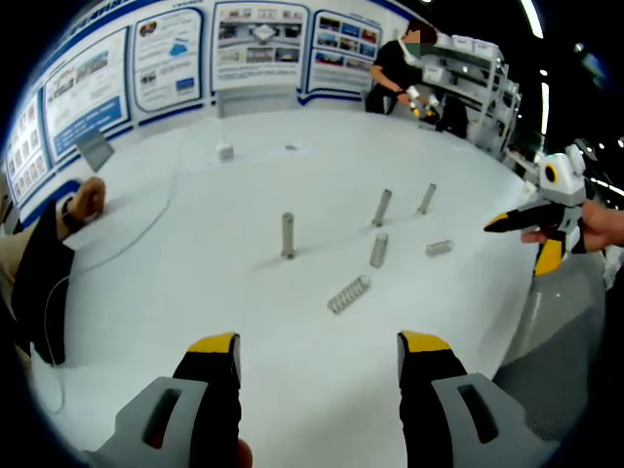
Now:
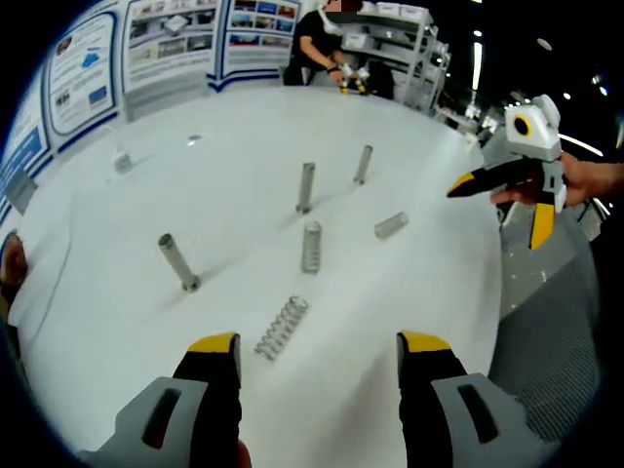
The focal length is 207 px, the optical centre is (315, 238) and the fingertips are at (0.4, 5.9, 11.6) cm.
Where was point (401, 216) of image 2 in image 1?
[448, 243]
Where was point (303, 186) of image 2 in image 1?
[380, 207]
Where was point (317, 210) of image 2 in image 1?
[387, 226]
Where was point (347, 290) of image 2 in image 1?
[398, 284]
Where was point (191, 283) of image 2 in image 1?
[289, 253]
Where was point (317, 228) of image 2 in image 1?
[385, 238]
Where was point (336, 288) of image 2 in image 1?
[391, 280]
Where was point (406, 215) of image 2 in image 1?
[452, 243]
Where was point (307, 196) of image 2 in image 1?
[382, 214]
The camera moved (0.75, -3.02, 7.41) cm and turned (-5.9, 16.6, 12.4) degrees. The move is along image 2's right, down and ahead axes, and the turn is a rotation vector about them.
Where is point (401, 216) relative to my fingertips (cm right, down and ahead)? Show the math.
Match in image 1: (448, 243)
Lens distortion: too large to triangulate
Estimated depth ~ 23.1 cm
Right of the camera ~ 10.2 cm
Down from the camera ~ -2.6 cm
From the fingertips = (right, down, depth) - fingertips = (10.2, -2.6, 23.1) - (0.4, 5.9, 11.6) = (9.8, -8.5, 11.5) cm
Between the fingers? no
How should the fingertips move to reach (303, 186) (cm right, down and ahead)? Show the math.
Match in image 1: (380, 207)
Lens distortion: small
With the camera's turn undone = (380, 207) rotated by (5.9, -16.6, -12.4) degrees = (309, 180)
Shift in x = 309 - 303 = 6 px, too small to triangulate
Estimated depth ~ 20.3 cm
Right of the camera = (x - centre x) * depth / focal length = (303 - 315) * 20.3 / 207 = -1.2 cm
Down from the camera = (y - centre y) * depth / focal length = (186 - 238) * 20.3 / 207 = -5.1 cm
From the fingertips = (right, down, depth) - fingertips = (-1.2, -5.1, 20.3) - (0.4, 5.9, 11.6) = (-1.6, -11.0, 8.7) cm
Between the fingers? no
